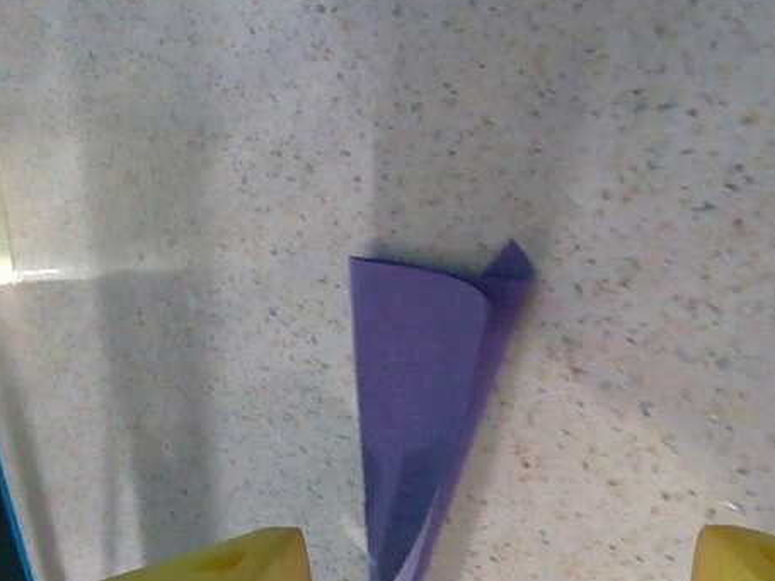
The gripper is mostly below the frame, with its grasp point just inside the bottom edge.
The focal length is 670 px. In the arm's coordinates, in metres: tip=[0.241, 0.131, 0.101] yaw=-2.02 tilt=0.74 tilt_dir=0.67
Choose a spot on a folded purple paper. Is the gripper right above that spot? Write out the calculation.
Folded purple paper: pixel (428, 392)
Going straight down, the gripper lands at: (739, 405)
Error right in the image ≈ -0.107 m
Error up in the image ≈ -0.015 m
Image right, in the arm's axes = (cos(yaw), sin(yaw)) = (cos(-2.02), sin(-2.02)) = (-0.434, -0.901)
Image up, in the arm's axes = (-sin(yaw), cos(yaw)) = (0.901, -0.434)
Move = error right × image right + error up × image up = -0.107 × (-0.434, -0.901) + (-0.015) × (0.901, -0.434) = (0.033, 0.103) m
New position = tip + move = (0.241, 0.131) + (0.033, 0.103) = (0.274, 0.234) m
Length of the move = √(0.033² + 0.103²) = 0.108 m
Lined up (within 0.02 m)? 0.108 ≥ 0.02, so no
